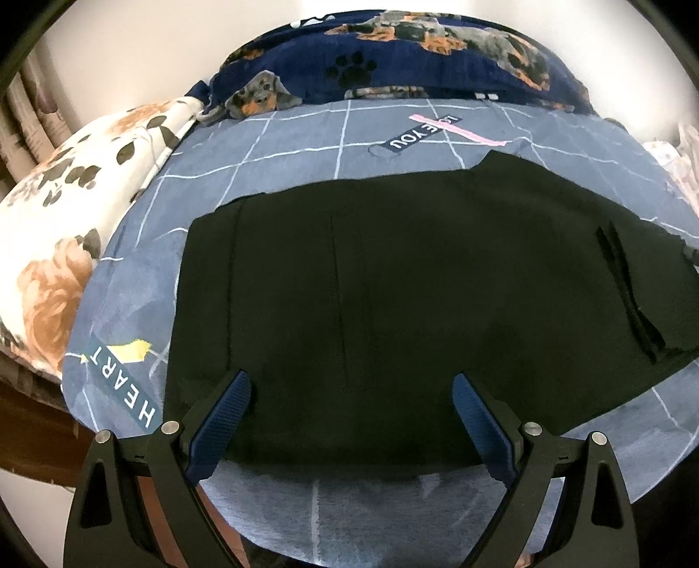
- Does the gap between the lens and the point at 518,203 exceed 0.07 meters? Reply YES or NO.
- YES
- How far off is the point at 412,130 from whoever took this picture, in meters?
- 0.276 meters
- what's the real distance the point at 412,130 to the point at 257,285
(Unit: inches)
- 10.6 inches
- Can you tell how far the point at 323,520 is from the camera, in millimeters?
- 89 millimeters
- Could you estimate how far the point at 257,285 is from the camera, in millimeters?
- 145 millimeters
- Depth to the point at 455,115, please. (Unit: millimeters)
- 294 millimeters
